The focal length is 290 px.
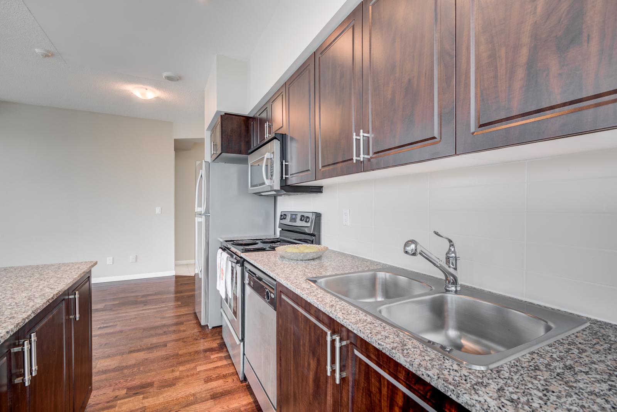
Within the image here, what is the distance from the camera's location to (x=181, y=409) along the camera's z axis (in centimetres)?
172

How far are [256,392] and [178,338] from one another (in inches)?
50.7

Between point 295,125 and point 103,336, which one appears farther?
point 103,336

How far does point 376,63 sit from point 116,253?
500 cm

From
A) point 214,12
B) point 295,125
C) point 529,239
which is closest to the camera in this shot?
point 529,239

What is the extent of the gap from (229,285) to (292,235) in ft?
2.18

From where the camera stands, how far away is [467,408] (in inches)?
20.9

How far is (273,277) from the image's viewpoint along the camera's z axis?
4.72 feet

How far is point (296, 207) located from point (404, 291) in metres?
1.46

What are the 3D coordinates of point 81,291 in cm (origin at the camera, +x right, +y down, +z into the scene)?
(-120, 46, 154)

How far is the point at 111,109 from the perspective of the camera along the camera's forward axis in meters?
4.38

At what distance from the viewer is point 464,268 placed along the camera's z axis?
1201 millimetres

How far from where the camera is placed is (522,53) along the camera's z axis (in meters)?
0.70

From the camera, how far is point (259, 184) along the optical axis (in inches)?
98.7

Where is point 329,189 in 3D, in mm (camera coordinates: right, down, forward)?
(155, -123, 2148)

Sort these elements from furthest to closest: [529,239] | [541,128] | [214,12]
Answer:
1. [214,12]
2. [529,239]
3. [541,128]

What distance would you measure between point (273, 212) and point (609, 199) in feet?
8.50

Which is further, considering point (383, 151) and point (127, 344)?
point (127, 344)

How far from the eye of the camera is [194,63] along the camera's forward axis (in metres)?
3.06

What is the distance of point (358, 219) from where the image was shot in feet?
6.00

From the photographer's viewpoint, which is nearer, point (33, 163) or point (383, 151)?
point (383, 151)

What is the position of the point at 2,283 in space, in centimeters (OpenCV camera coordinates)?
(-134, 34, 127)

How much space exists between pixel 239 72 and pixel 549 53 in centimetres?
288
